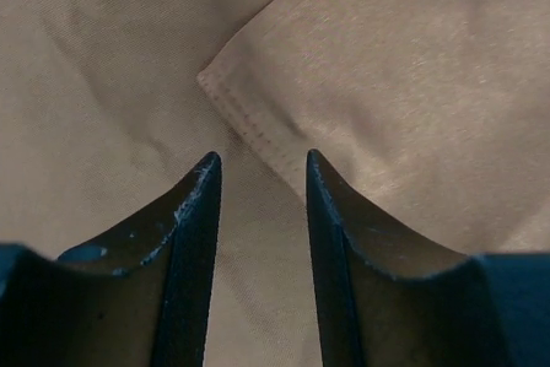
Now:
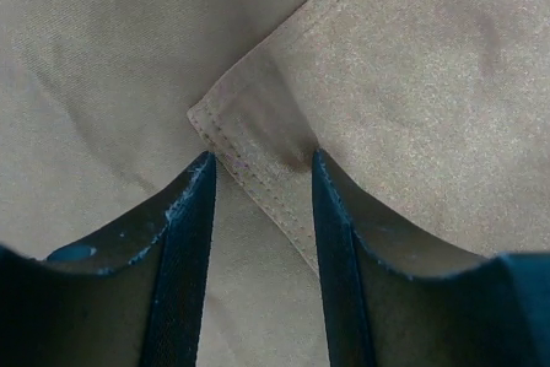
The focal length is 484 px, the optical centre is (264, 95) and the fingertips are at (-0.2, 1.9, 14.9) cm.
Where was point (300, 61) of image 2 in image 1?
[301, 25]
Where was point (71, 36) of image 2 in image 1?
[87, 3]
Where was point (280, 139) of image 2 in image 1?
[285, 98]
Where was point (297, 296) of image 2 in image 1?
[304, 250]
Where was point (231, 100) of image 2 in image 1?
[238, 62]
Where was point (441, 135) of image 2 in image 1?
[434, 92]
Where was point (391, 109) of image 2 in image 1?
[387, 68]
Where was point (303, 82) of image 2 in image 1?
[305, 45]
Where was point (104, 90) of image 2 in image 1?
[119, 54]
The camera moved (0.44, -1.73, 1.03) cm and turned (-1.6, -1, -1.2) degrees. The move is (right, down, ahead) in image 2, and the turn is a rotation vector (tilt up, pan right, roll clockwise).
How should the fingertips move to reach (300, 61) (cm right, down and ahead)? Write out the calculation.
In image 1: (301, 25)
Lens distortion: small
Corrected for the turn = (301, 25) rotated by (1.6, 1, 1.2) degrees = (311, 12)
Disparity in y = 12 - 61 = -49 px
Pixels from centre = 12 - 95 = -83 px
Depth = (focal length × move down - pixels from centre × move ahead) / disparity = (484 × (-1.73) - (-83) × 1.03) / (-49) = (-837.32 - (-85.49)) / (-49) = -751.83 / (-49) = 15.3 cm
Right of the camera = (x - centre x) × depth / focal length = (300 - 264) × 15.3 / 484 = 1.1 cm
Down from the camera = (y - centre y) × depth / focal length = (61 - 95) × 15.3 / 484 = -1.1 cm
From the fingertips = (right, down, depth) - fingertips = (1.1, -1.1, 15.3) - (-0.2, 1.9, 14.9) = (1.3, -3.0, 0.4) cm
Would the fingertips close on that exact spot? no
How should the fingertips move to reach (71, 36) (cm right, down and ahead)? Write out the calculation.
In image 1: (87, 3)
Lens distortion: small
Corrected for the turn = (87, 3) rotated by (1.6, 1, 1.2) degrees = (98, -14)
Disparity in y = -14 - 36 = -50 px
Pixels from centre = -14 - 95 = -109 px
Depth = (focal length × move down - pixels from centre × move ahead) / disparity = (484 × (-1.73) - (-109) × 1.03) / (-50) = (-837.32 - (-112.27)) / (-50) = -725.05 / (-50) = 14.5 cm
Right of the camera = (x - centre x) × depth / focal length = (71 - 264) × 14.5 / 484 = -5.8 cm
Down from the camera = (y - centre y) × depth / focal length = (36 - 95) × 14.5 / 484 = -1.8 cm
From the fingertips = (right, down, depth) - fingertips = (-5.8, -1.8, 14.5) - (-0.2, 1.9, 14.9) = (-5.6, -3.7, -0.4) cm
Would the fingertips close on that exact spot? no
